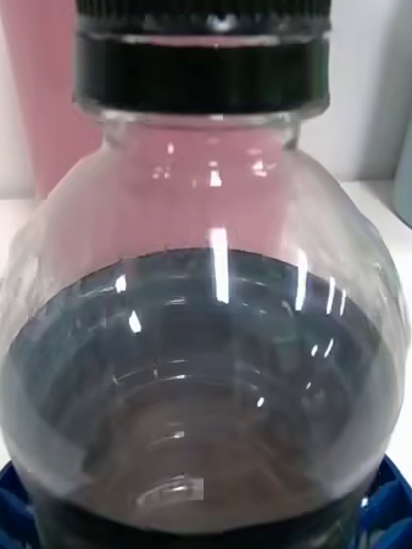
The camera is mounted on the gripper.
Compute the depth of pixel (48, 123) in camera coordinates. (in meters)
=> 0.213
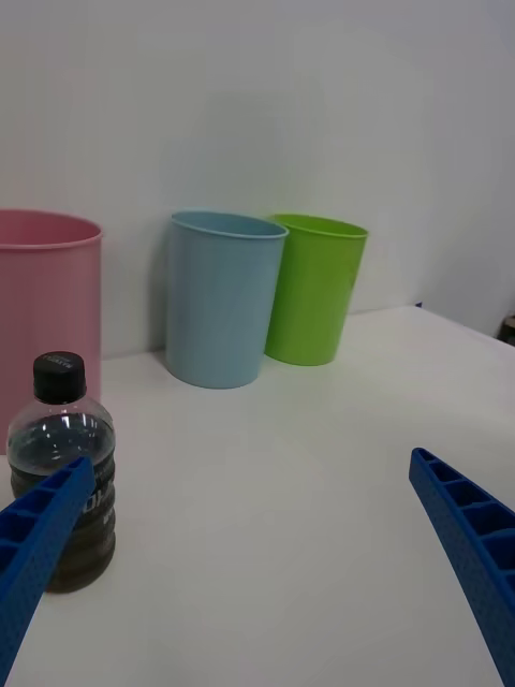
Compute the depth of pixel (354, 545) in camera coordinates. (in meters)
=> 0.375
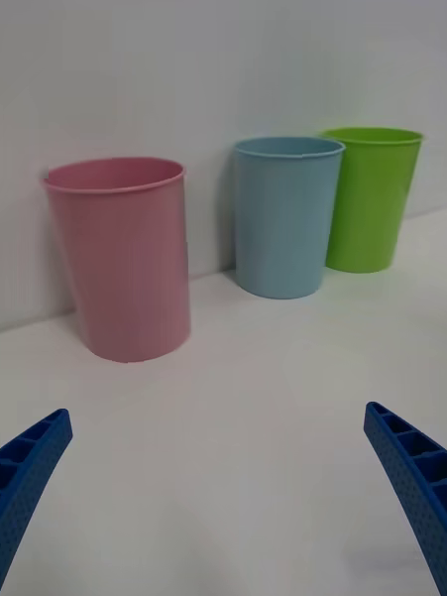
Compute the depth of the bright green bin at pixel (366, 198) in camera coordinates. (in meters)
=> 0.622
